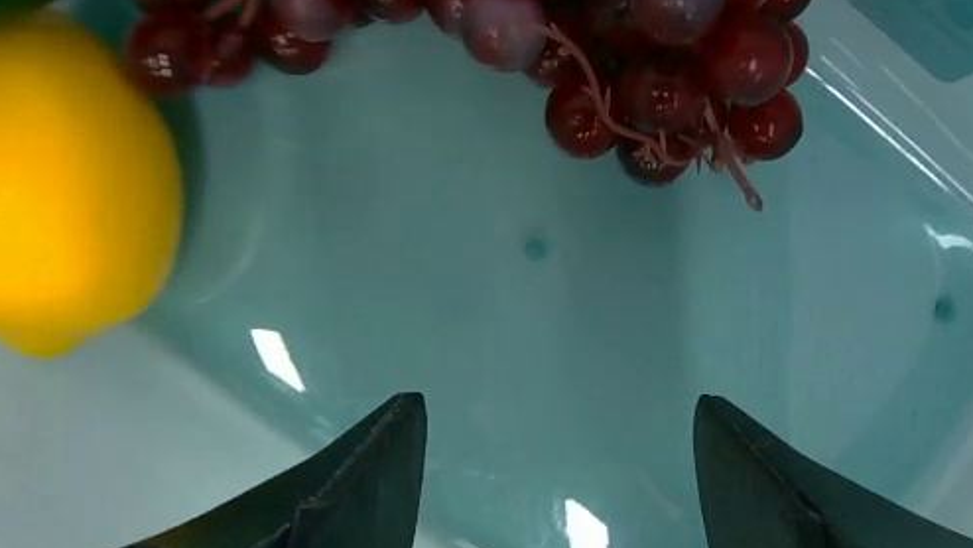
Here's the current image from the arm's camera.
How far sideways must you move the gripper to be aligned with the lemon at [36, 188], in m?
left by 0.118 m
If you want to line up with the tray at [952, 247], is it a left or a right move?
right
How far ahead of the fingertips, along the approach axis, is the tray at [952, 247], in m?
about 0.093 m
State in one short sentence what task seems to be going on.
The gripper seems to be picking up or placing fruit in a teal container.
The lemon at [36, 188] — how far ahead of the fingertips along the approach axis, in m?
about 0.052 m
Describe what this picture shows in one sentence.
Two dark gripper fingers point toward a teal, shiny plastic surface, with a bunch of red grapes along the top and a yellow, lemon-like fruit at the left.
